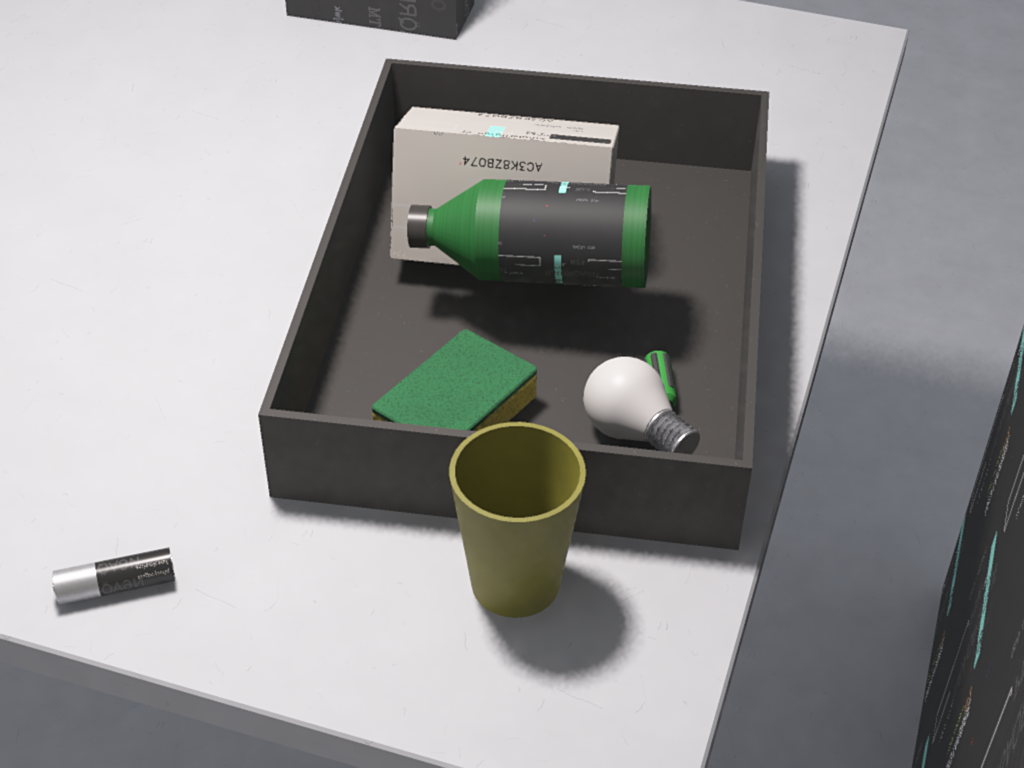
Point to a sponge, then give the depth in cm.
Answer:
(461, 387), 106.1 cm

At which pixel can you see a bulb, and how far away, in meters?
[636,406], 1.035 meters

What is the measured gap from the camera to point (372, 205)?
1248mm

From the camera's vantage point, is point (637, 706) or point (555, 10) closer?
point (637, 706)

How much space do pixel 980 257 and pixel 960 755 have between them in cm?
125.5

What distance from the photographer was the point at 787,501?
203.0 cm

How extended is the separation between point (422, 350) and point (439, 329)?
25 mm

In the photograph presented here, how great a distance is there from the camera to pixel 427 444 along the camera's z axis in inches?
38.65

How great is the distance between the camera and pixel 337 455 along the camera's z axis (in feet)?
3.281

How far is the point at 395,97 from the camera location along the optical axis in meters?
1.287

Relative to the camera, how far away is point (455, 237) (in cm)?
109.2

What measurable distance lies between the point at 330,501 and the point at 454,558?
0.092 metres

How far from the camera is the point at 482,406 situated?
3.439ft

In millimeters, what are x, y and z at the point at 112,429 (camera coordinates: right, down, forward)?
(-267, 30, 1079)

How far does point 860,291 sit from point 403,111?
1187mm

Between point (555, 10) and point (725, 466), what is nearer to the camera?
point (725, 466)

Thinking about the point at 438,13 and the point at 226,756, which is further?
the point at 226,756

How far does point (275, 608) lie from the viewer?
0.972m

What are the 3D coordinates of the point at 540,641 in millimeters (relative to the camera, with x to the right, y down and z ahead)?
(17, 152, 956)
